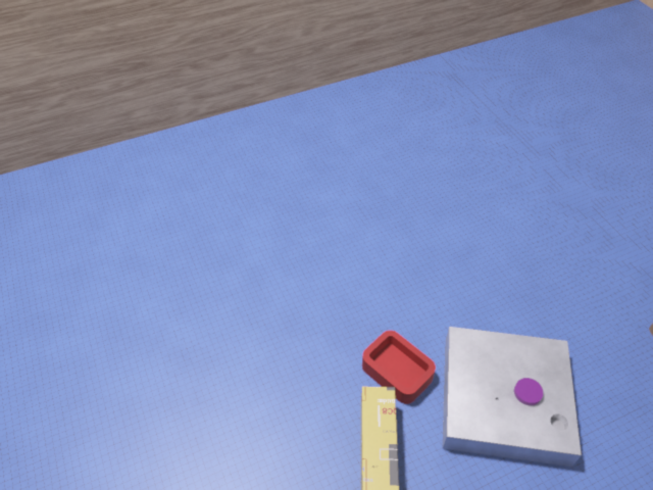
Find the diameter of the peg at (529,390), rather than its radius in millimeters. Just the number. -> 34
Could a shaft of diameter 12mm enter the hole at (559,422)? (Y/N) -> Y
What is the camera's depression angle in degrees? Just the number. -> 50
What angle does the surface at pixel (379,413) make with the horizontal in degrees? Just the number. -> 0
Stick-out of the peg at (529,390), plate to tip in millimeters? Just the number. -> 8
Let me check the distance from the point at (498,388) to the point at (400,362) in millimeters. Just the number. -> 128
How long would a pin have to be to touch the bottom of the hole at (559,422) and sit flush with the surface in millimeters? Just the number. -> 14
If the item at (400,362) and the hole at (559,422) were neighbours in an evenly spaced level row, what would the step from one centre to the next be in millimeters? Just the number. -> 203
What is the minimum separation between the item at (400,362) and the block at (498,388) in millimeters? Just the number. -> 15
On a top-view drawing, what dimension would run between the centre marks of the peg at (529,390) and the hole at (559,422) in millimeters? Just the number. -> 48
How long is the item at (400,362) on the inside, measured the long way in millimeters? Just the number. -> 68
